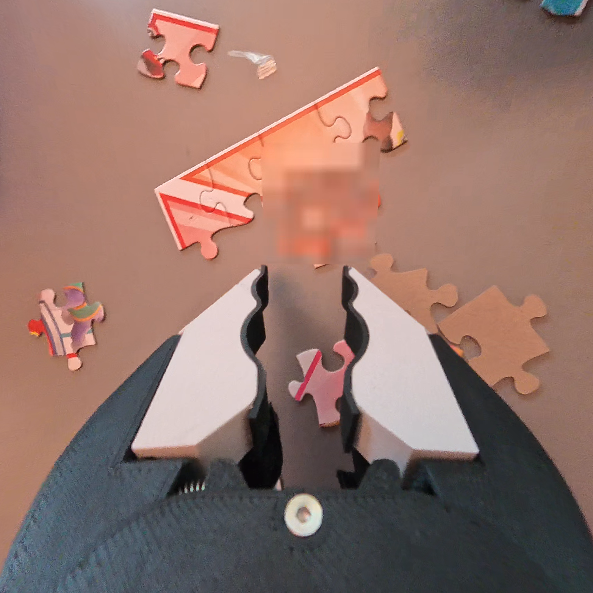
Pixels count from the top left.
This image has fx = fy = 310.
### does point (72, 459) exceed 40 millimeters in distance from the camera
Yes.

### Of point (65, 130) and point (338, 9), which one is farther from the camera? Tell me briefly.
Measured from the camera, the farther of point (338, 9) and point (65, 130) is point (65, 130).

### For this image, determine the depth of point (16, 502). Use mm. Tell me briefly.
Measured from the camera, point (16, 502) is 201 millimeters away.

